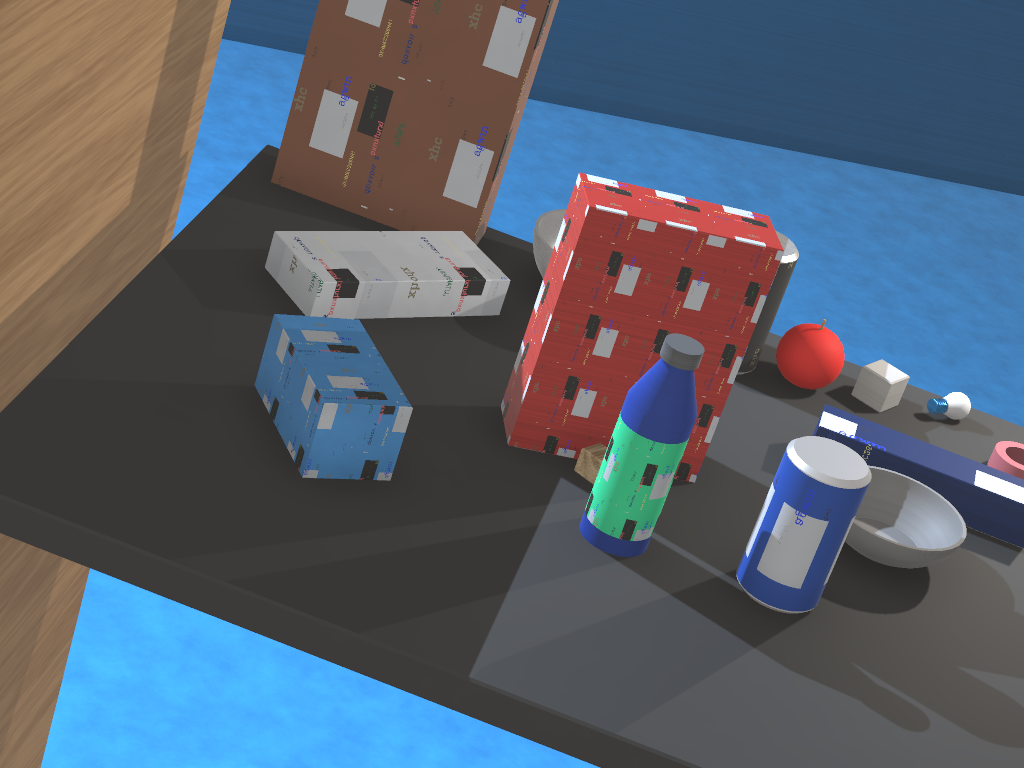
From where this photo was taken, how far away is the surface at 506,212?
4.59 m.

I want to know how far the bottle at 644,452 is from the camera.
1.71 m.

Please tell me the depth of the cube at 880,385 as seen from the camera.
2.09 m.

Which of the surface at 304,174 and the can at 803,524 is at the greater distance from the camera?
The surface at 304,174.

